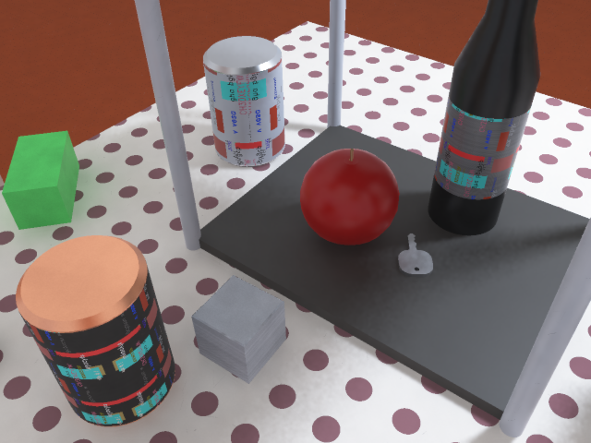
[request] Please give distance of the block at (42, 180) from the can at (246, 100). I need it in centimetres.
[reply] 19.6 cm.
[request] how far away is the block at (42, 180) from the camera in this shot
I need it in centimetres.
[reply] 49.9 cm.
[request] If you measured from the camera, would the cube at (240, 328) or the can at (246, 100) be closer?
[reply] The cube.
